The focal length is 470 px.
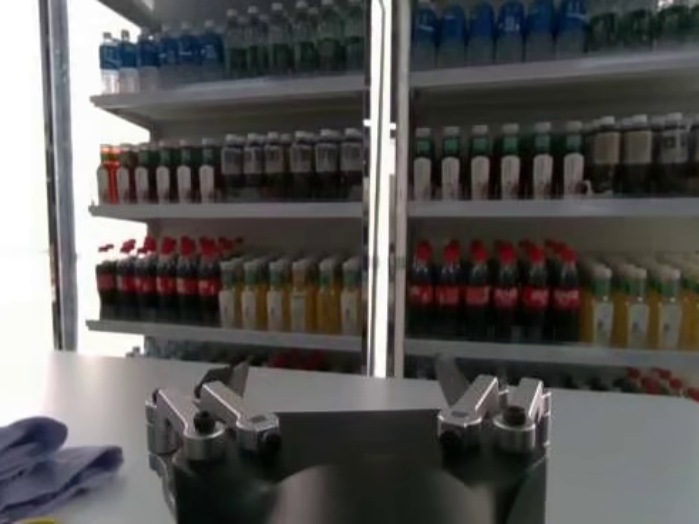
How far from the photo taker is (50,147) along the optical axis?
1330mm

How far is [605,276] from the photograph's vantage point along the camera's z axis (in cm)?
113.1

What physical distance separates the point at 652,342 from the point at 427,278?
0.540 meters

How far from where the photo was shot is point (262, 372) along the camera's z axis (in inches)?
29.51

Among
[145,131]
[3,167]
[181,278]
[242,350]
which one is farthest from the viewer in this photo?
[3,167]

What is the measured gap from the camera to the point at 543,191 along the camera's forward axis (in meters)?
1.182

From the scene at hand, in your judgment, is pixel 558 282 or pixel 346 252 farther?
pixel 346 252

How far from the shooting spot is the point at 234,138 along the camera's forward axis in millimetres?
1358

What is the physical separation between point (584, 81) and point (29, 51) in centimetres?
238.0

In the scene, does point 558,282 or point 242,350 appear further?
point 242,350

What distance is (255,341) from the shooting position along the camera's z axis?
131.3 cm

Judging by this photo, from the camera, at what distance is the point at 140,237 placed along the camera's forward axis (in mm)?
1795

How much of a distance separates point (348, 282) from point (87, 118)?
1646mm

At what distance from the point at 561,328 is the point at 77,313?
6.790 feet

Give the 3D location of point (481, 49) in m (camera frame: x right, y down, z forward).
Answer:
(0.340, -0.548, 1.232)

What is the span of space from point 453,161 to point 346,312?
477 mm

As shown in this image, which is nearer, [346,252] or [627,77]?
[627,77]

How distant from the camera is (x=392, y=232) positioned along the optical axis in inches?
45.48

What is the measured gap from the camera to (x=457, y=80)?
120.2 cm

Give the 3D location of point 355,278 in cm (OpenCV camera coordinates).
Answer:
(1.4, 4.5, 127.3)

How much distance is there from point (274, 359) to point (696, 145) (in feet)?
4.057

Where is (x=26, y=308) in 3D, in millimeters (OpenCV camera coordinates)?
(-1623, 232, 2293)

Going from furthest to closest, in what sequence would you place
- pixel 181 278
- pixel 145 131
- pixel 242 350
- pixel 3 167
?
pixel 3 167, pixel 145 131, pixel 242 350, pixel 181 278
